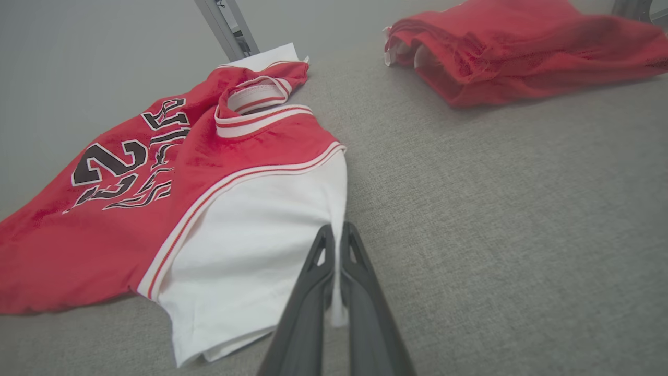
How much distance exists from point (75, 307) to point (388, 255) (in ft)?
0.663

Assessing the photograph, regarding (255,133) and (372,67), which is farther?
(372,67)

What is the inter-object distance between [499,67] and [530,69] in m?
0.023

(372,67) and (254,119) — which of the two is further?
(372,67)

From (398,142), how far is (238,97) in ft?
0.547

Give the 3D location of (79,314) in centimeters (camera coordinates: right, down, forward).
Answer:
(-16.0, 8.1, 15.5)

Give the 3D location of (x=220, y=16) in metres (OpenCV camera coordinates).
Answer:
(-0.238, -0.360, 0.537)

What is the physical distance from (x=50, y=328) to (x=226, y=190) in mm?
157

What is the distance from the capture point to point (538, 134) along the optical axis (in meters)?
0.143

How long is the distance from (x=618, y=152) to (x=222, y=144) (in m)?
0.250

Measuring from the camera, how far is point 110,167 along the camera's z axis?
0.832ft

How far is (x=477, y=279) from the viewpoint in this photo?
0.351ft

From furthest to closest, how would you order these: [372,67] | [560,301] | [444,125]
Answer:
[372,67] → [444,125] → [560,301]

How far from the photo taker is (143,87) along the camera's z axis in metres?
0.583

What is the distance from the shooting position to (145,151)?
26.0 cm

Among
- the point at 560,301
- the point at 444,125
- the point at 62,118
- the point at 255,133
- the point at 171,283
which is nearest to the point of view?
the point at 560,301

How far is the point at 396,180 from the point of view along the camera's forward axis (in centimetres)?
15.2

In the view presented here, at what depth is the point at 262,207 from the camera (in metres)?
0.129

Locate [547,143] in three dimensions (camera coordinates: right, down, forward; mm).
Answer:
(116, -23, 137)

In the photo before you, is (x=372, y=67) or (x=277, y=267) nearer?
(x=277, y=267)

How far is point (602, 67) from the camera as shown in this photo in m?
0.145

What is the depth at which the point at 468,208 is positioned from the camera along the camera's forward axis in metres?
0.127

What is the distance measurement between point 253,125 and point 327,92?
89 millimetres
